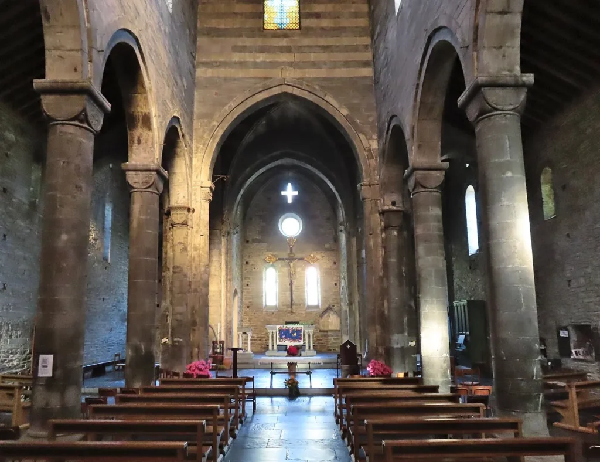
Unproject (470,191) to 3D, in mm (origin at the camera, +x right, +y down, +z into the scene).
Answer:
(6050, -1406, 18266)

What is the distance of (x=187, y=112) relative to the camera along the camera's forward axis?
48.9ft

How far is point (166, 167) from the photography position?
1512cm

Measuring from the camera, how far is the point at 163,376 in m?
12.8

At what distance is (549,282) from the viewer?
12984 mm

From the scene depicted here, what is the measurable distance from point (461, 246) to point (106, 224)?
13.0 metres

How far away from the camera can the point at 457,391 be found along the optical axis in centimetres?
846

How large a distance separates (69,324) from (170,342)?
7.75 m

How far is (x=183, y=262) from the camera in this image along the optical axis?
585 inches

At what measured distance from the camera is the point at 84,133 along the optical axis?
288 inches

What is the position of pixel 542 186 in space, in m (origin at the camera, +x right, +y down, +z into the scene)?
(6.24, -1.15, 13.21)

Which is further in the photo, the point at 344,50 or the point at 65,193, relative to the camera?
the point at 344,50

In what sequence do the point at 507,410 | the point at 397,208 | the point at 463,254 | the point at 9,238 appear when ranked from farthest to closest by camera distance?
the point at 463,254
the point at 397,208
the point at 9,238
the point at 507,410

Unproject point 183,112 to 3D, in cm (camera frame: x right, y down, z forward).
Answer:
(-325, -332, 1436)

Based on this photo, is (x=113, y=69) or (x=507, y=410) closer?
(x=507, y=410)

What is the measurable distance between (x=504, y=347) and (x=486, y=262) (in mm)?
1210

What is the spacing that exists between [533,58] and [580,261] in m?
4.62

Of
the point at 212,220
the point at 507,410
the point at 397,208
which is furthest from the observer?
the point at 212,220

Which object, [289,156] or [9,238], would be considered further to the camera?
[289,156]

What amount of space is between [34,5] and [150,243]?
4.99 meters

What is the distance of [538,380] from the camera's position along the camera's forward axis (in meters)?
6.77

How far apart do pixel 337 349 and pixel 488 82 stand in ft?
70.4

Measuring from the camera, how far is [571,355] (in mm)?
11867
